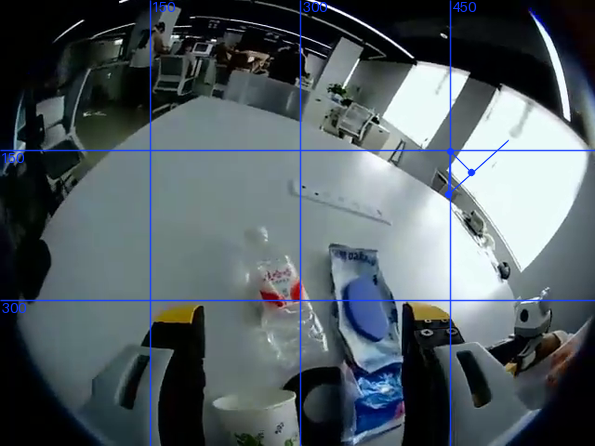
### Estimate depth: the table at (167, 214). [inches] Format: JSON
{"value_in": 9.7}

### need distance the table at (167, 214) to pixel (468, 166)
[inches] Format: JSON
{"value_in": 118.4}

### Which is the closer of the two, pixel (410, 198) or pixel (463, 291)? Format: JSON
{"value": "pixel (463, 291)"}

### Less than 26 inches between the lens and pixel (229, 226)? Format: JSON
{"value": true}

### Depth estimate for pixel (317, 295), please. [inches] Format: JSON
{"value_in": 10.4}

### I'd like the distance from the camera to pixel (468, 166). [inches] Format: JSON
{"value_in": 73.8}

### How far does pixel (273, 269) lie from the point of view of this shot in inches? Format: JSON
{"value_in": 7.9}

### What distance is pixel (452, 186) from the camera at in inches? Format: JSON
{"value_in": 73.7}

